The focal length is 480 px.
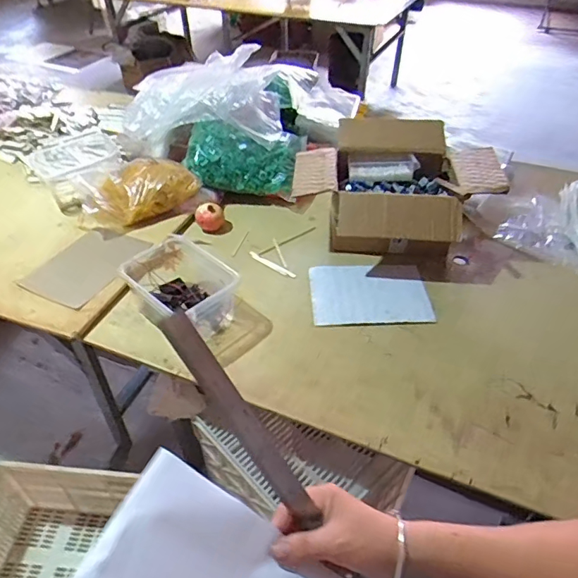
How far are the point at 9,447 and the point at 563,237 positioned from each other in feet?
6.55

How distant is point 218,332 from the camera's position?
3.625ft

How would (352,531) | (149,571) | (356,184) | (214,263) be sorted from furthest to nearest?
(356,184) → (214,263) → (352,531) → (149,571)

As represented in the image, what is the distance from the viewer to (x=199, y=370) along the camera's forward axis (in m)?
0.41

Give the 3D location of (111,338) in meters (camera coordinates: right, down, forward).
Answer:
(-0.394, 0.110, 1.068)

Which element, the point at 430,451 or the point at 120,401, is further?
the point at 120,401

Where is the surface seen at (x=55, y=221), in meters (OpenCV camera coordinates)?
(-0.700, -0.202, 1.446)

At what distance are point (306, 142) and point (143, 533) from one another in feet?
4.69

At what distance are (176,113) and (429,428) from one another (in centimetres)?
124.1

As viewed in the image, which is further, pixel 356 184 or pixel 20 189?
pixel 20 189

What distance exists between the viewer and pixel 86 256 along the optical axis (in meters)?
1.35

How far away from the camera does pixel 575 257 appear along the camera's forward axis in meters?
1.28

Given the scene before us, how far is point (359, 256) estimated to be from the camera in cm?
133.4

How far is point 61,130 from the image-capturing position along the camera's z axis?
1814mm

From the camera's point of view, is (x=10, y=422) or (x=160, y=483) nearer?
(x=160, y=483)

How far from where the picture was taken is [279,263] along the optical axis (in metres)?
1.29

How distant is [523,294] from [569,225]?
0.34 metres

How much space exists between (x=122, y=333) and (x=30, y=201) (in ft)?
2.34

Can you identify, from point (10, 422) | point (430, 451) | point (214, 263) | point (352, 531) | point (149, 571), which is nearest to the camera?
point (149, 571)

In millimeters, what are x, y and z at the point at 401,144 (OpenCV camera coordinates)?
(328, -423, 1409)

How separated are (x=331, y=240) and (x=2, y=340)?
5.416ft

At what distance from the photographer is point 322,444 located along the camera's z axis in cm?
102.0

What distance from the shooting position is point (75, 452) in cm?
173.6
